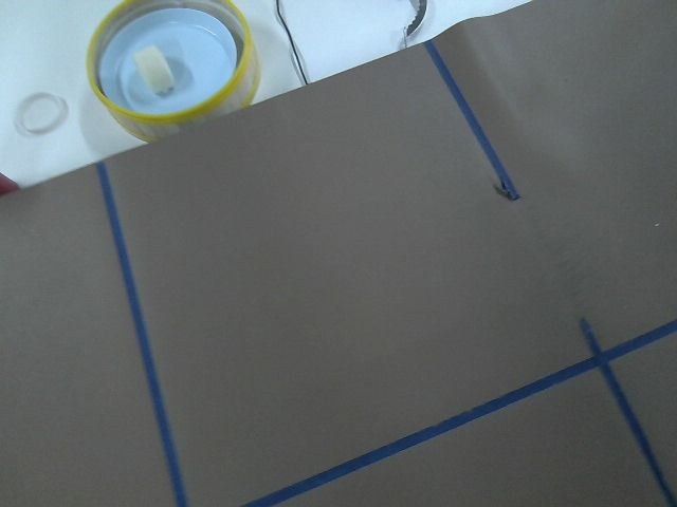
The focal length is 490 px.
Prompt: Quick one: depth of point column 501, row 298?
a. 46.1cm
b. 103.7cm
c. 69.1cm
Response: a.

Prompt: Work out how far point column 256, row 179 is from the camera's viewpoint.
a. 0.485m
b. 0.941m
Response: a.

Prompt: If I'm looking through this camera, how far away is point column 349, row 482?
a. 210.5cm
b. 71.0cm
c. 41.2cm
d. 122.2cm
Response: c.

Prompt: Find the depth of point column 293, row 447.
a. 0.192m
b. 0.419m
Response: b.

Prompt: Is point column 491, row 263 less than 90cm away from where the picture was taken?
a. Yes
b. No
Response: a.

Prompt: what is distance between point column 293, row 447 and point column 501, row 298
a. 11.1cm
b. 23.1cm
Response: b.

